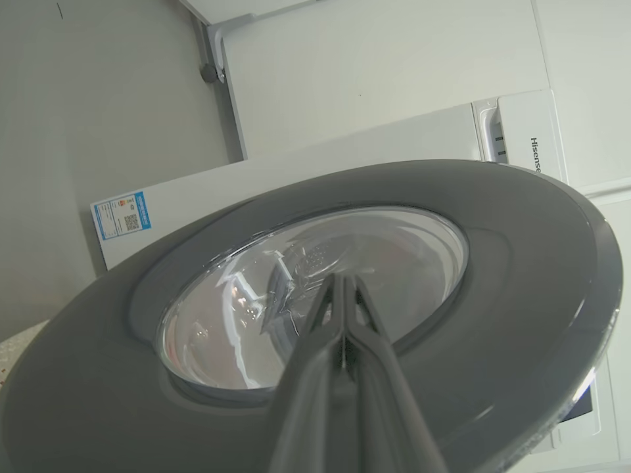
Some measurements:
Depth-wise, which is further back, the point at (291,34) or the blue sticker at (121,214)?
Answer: the point at (291,34)
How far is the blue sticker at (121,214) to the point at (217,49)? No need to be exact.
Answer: approx. 79 cm
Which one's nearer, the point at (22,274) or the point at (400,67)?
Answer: the point at (22,274)
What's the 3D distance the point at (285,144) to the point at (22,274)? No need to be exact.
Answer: approx. 80 cm
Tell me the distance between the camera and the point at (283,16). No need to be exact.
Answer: approx. 109 cm
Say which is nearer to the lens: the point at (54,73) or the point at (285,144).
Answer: the point at (54,73)
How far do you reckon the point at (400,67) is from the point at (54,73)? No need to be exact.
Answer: approx. 87 cm
